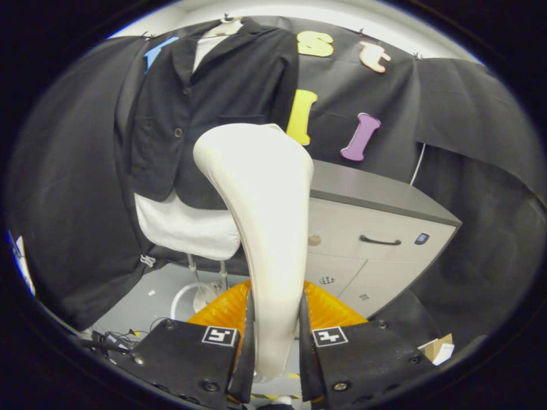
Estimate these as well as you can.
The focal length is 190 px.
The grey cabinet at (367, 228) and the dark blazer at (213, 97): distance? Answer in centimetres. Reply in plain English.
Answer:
Roughly 46.2 cm in a straight line.
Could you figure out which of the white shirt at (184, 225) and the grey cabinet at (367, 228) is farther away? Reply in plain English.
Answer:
Probably the white shirt.
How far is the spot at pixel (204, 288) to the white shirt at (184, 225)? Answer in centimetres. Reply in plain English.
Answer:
Around 67.6 cm, point to point.
